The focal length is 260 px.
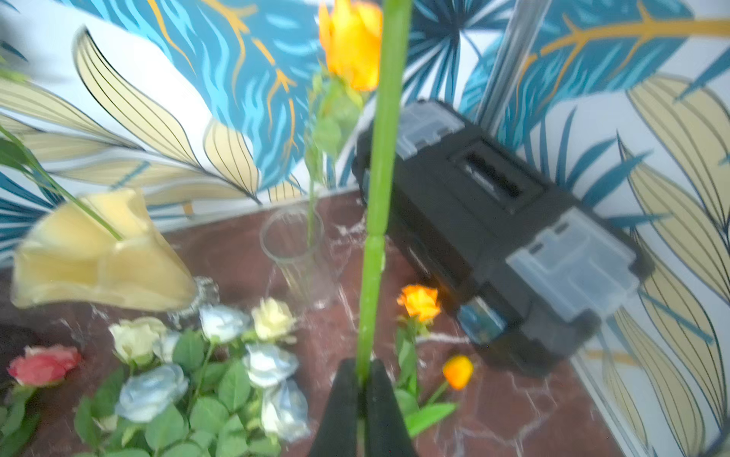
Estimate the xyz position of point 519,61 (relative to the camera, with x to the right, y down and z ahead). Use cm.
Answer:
(29.0, -27.3, 46.0)

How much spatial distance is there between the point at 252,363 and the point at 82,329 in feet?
1.197

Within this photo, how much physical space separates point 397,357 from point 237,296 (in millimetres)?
311

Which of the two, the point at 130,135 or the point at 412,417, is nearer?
the point at 412,417

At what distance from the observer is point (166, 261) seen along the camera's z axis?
1.157ft

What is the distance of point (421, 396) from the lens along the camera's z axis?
0.394 meters

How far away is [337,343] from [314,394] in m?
0.076

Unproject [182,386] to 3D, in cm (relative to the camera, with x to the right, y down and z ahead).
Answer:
(-25.2, 21.5, 36.6)

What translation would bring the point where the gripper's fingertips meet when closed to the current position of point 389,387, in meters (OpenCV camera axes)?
(0.009, -0.005, -0.017)

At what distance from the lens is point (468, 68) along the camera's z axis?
0.486 metres

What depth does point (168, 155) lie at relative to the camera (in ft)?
1.575

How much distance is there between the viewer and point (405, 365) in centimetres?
39.5

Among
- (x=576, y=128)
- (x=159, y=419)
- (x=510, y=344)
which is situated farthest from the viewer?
(x=576, y=128)

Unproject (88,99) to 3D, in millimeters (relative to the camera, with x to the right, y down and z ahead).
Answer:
(-405, -174, 383)

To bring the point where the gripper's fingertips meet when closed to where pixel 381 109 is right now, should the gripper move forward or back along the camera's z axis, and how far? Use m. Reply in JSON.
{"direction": "back", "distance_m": 0.040}

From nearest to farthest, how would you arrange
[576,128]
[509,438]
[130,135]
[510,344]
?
[510,344] → [509,438] → [576,128] → [130,135]

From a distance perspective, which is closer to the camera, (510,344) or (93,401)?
(510,344)

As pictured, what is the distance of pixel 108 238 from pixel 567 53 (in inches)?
27.89

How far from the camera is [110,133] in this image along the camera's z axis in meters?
0.427

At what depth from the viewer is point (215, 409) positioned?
0.354m

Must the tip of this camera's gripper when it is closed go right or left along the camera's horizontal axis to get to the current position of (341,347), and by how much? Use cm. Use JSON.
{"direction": "left", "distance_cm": 2.9}

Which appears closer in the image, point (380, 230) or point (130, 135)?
point (380, 230)

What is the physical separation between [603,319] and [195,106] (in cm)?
61.5

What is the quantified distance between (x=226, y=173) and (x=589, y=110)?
637 millimetres

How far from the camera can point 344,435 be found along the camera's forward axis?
6.1 cm

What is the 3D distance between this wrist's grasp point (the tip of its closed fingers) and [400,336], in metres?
0.364

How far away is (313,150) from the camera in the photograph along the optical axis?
0.272 metres
